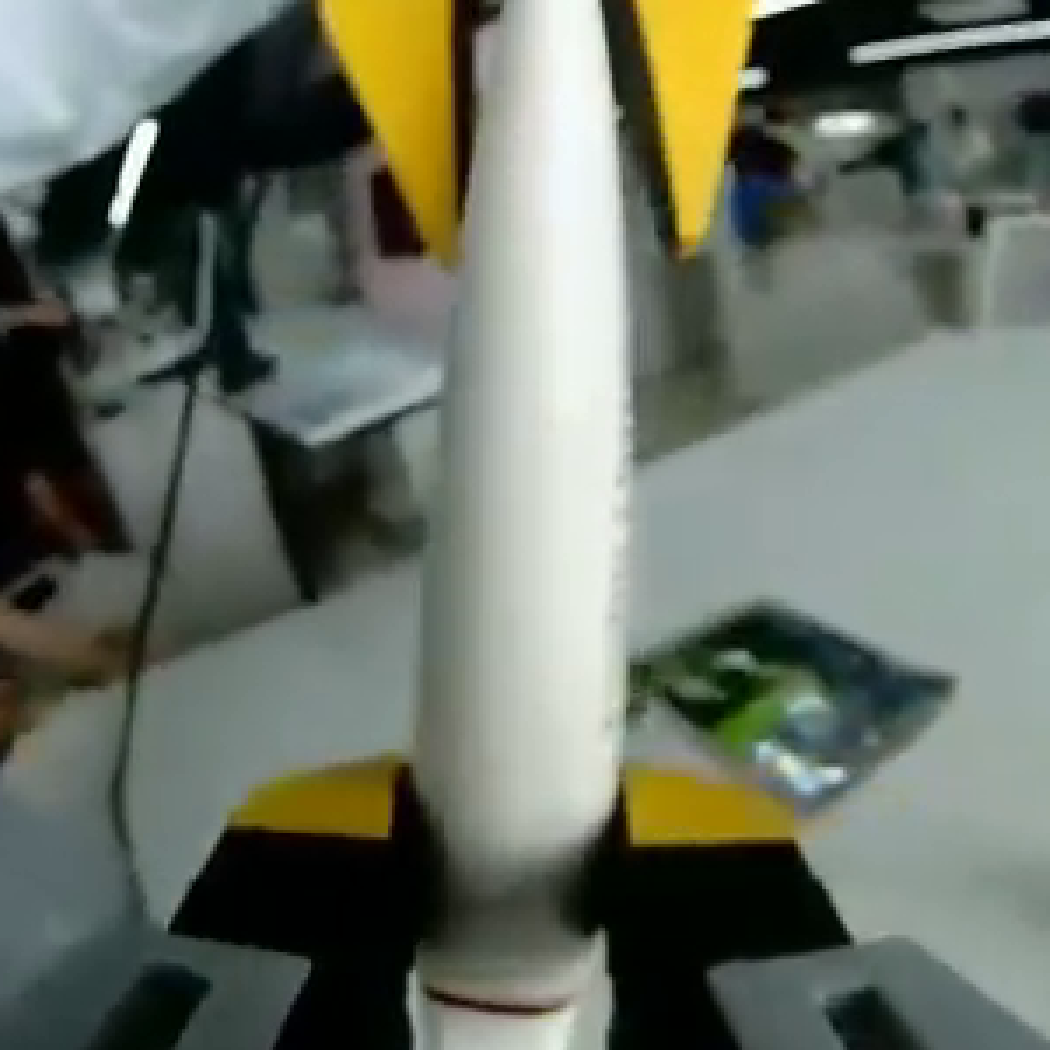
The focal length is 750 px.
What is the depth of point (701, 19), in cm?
10.1
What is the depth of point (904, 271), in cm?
229.7
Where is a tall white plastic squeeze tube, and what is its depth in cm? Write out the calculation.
Location: (523, 649)
Endpoints: (441, 483), (627, 490)
Span in pixels = sqrt((627 - 441)**2 + (490 - 483)**2) = 186 px
Actual span ~ 2.2 cm
Depth = focal length * actual span / span in pixels = 750 * 2.2 / 186 = 8.9 cm
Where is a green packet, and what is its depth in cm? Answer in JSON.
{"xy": [803, 708], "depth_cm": 33.4}
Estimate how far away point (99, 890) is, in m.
0.26
